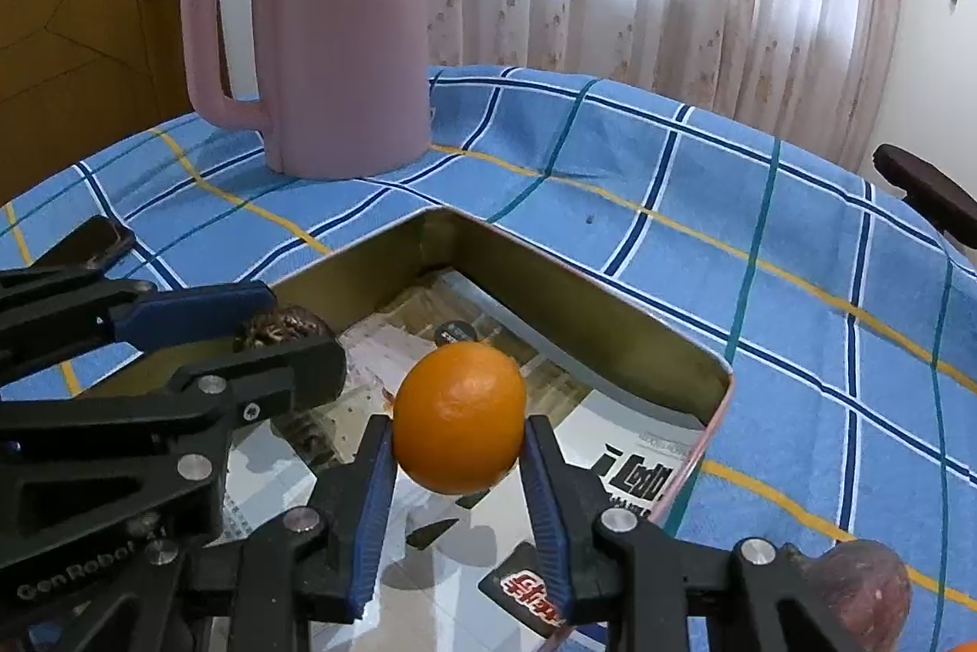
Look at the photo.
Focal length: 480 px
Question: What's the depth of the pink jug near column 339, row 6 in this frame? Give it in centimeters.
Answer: Around 26.2 centimeters.

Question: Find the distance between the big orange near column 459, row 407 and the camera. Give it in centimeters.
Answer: Around 10.7 centimeters.

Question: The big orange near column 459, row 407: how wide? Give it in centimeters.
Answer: Around 3.2 centimeters.

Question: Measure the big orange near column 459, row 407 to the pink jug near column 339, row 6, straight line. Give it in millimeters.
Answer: Around 281 millimeters.

